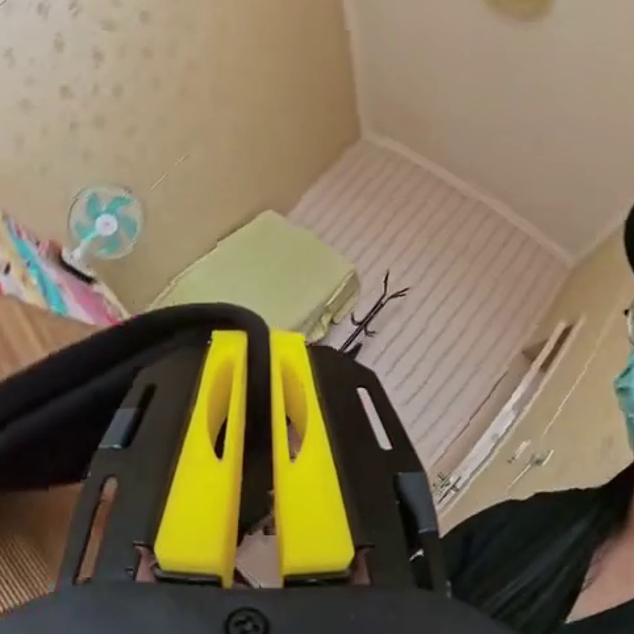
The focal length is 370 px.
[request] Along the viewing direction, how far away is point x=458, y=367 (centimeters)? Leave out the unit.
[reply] 278.1
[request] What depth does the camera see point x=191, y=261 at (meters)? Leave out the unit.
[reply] 2.687
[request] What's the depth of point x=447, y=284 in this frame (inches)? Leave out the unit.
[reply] 116.9
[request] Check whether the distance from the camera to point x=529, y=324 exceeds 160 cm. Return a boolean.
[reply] true
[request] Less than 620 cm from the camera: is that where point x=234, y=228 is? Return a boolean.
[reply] true
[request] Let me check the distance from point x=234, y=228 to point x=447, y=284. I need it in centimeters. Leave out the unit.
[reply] 177.3
